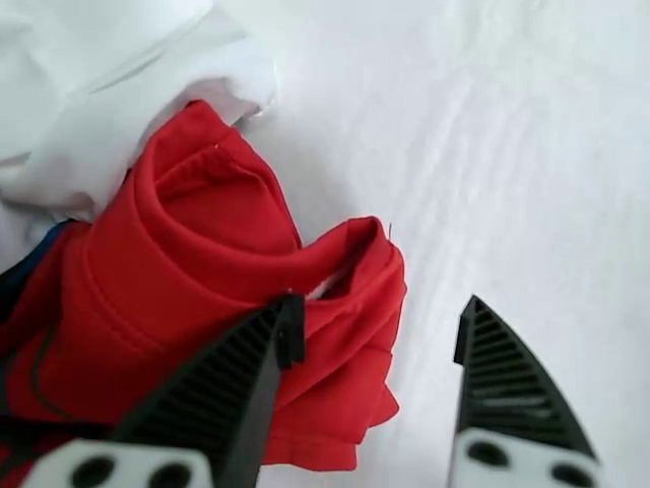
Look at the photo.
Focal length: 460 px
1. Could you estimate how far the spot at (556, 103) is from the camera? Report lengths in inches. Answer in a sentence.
The spot at (556, 103) is at a depth of 6.8 in.
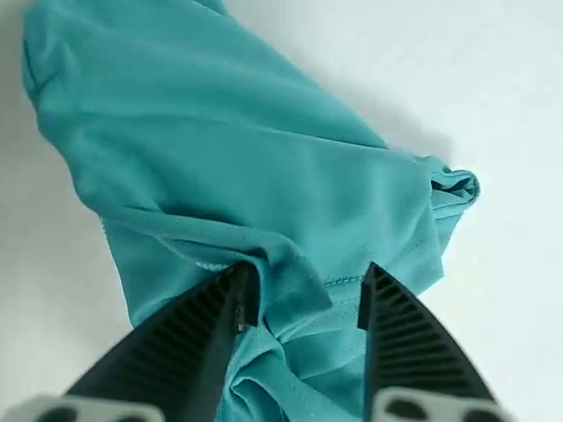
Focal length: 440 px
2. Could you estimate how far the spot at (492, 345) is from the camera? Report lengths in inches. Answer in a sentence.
The spot at (492, 345) is at a depth of 9.3 in.
